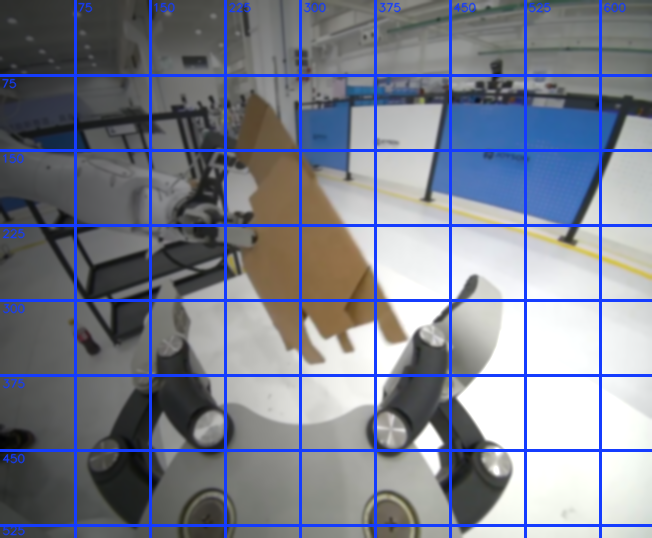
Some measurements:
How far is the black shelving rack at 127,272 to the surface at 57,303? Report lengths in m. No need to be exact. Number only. 1.0
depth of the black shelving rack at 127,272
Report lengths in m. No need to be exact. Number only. 1.2
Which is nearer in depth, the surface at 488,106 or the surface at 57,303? surface at 57,303
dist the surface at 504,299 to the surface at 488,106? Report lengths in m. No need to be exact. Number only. 1.9
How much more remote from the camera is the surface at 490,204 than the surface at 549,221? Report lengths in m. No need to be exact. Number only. 0.3
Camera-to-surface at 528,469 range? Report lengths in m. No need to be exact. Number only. 0.3
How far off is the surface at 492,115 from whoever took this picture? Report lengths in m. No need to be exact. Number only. 2.1
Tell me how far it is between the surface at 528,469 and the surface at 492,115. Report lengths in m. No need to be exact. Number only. 2.9
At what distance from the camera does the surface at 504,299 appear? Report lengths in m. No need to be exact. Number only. 1.5
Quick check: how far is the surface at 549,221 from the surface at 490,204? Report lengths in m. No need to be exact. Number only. 0.6
